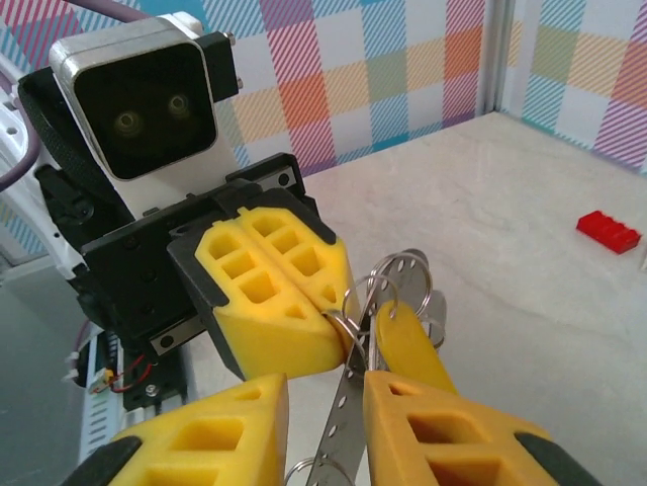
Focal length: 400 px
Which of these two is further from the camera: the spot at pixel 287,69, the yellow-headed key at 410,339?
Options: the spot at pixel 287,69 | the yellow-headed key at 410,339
the spot at pixel 287,69
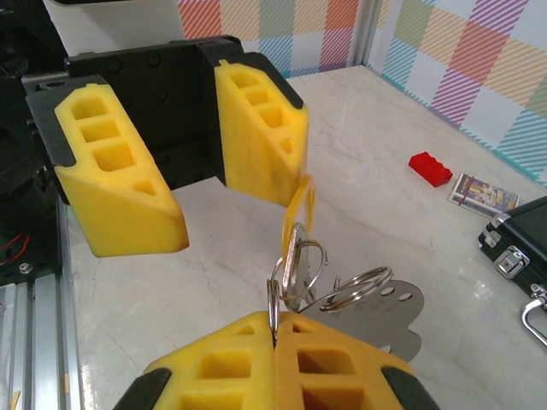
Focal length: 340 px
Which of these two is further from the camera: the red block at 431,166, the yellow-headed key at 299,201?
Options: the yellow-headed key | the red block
the red block
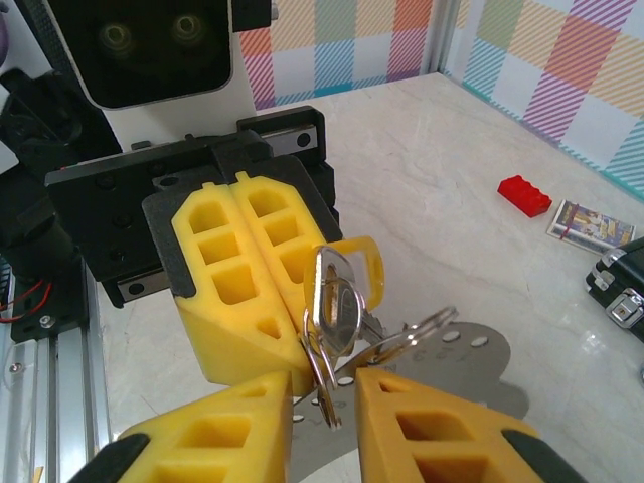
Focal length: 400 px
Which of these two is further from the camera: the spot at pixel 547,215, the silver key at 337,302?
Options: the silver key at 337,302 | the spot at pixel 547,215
the spot at pixel 547,215
